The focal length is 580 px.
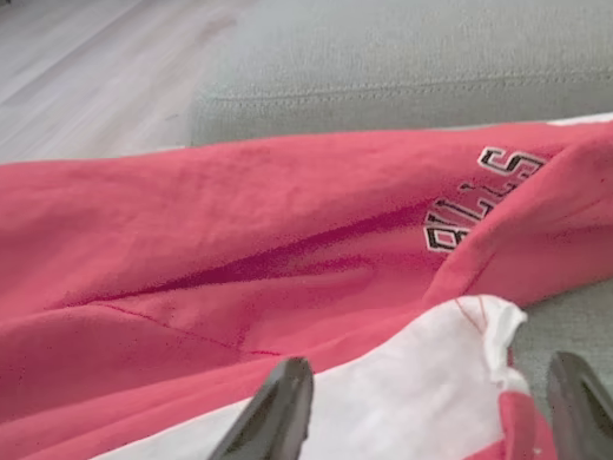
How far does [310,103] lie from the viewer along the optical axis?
52.2 cm

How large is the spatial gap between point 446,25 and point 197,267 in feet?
1.34

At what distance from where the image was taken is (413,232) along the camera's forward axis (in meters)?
0.20

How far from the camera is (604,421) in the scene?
0.08 metres

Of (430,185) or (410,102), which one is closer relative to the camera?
(430,185)

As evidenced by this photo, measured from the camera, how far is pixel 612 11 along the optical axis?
481 mm

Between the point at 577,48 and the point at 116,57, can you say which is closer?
the point at 577,48

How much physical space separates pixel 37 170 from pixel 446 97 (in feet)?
1.17

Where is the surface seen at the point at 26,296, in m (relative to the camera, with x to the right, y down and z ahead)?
(-0.083, 0.021, 0.192)

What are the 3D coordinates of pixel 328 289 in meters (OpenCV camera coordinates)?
(0.007, 0.020, 0.193)

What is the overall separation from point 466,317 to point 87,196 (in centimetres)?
12.2

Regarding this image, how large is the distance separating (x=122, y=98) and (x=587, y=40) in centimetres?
134.8

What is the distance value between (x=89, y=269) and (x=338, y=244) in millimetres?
75

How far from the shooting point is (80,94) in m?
1.71

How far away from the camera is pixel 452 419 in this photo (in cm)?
13.4

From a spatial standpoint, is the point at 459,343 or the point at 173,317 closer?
the point at 459,343

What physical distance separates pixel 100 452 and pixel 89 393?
0.03 meters

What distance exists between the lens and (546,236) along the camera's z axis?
17.3 cm

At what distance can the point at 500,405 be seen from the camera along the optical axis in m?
0.13

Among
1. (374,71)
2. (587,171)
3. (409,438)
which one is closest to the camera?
(409,438)

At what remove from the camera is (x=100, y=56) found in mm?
1962

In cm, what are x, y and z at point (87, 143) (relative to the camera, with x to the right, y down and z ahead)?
(-46.7, -18.0, 143.5)

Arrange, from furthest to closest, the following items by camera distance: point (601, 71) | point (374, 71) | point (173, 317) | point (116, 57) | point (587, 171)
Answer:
point (116, 57) > point (374, 71) > point (601, 71) > point (173, 317) > point (587, 171)
